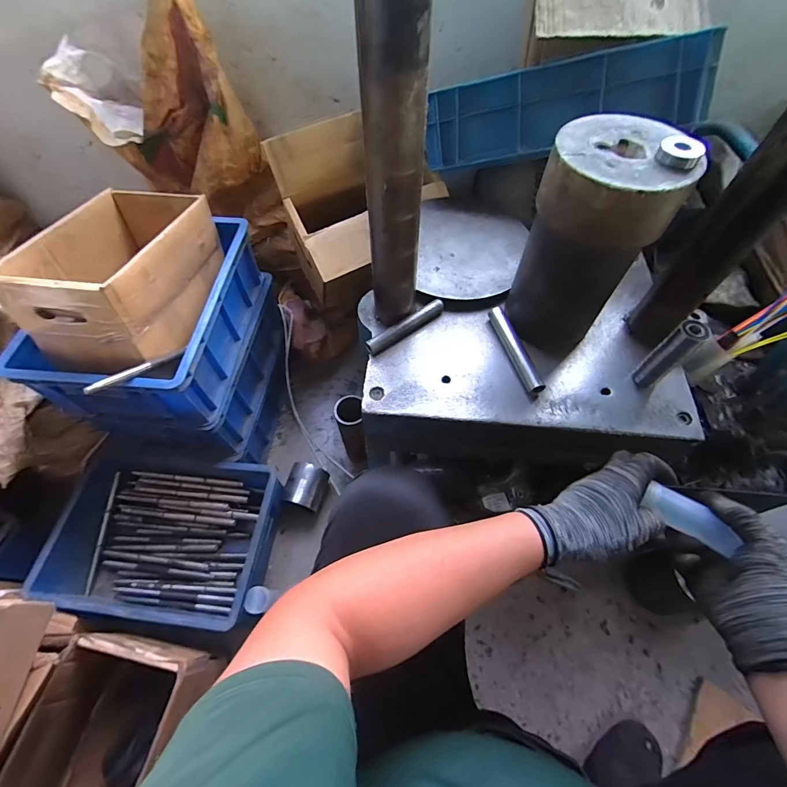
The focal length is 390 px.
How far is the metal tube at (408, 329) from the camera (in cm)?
59.1
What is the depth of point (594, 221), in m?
0.427
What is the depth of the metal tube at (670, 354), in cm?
50.2
